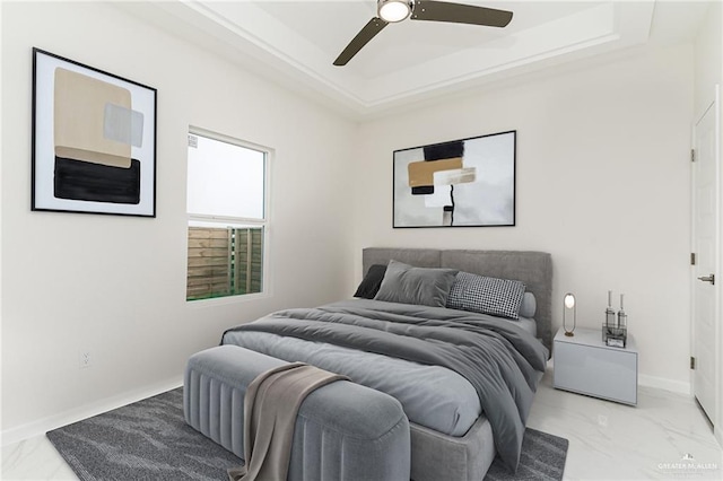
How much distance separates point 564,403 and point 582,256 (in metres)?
1.28

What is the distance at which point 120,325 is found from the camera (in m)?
2.61

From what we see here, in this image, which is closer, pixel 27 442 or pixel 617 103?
pixel 27 442

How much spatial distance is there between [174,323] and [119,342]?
1.31 feet

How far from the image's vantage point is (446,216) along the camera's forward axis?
4.00m

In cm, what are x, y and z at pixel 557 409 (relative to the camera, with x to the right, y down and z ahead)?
(132, 113, 255)

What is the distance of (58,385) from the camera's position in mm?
2314

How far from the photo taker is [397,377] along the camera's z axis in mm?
1749

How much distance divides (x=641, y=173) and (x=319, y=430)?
3.14 metres

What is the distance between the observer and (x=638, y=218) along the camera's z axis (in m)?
3.04

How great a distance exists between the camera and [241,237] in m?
3.58

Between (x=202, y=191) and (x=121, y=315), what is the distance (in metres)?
1.16

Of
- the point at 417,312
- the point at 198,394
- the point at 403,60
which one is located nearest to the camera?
the point at 198,394

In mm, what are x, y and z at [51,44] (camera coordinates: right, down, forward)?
(-1863, -1178, 2277)

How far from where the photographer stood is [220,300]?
10.8 feet

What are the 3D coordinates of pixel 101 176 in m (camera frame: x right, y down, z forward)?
(-1.70, -0.42, 2.48)

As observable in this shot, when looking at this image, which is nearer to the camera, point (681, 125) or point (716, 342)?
point (716, 342)

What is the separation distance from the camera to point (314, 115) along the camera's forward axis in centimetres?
416

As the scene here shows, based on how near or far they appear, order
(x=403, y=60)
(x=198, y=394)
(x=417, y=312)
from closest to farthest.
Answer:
(x=198, y=394) → (x=417, y=312) → (x=403, y=60)

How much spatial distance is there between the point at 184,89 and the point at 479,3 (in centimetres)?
238

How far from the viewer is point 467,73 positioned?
354cm

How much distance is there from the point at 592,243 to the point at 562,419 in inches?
61.0

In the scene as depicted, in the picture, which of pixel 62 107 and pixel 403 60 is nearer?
pixel 62 107
